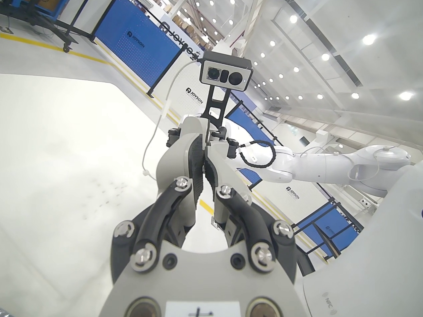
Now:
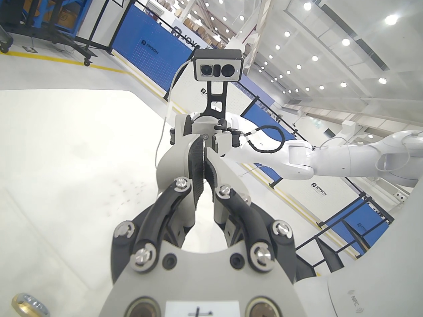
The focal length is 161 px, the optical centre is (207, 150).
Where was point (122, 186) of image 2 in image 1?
[101, 186]
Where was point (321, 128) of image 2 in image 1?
[298, 135]
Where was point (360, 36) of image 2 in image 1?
[339, 52]
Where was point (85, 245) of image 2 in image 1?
[58, 251]
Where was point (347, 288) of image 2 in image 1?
[321, 290]
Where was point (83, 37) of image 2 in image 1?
[65, 21]
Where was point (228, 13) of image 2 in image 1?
[218, 16]
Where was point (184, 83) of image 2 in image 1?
[169, 80]
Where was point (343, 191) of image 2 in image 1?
[314, 196]
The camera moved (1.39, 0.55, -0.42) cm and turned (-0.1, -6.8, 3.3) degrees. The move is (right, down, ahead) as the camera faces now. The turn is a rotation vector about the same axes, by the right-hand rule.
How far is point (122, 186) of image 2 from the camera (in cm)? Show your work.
Match in image 1: (101, 186)
Lens distortion: small
With the camera's turn undone = (101, 186) rotated by (0.1, 6.8, -3.3) degrees = (129, 188)
Shift in x = 129 - 122 = 7 px, too small to triangulate
Depth ≈ 35.1 cm
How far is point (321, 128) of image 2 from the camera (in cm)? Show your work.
Match in image 1: (298, 135)
Lens distortion: small
With the camera's turn undone = (298, 135) rotated by (0.1, 6.8, -3.3) degrees = (324, 127)
Shift in x = 324 - 321 = 3 px, too small to triangulate
Depth ≈ 568.9 cm
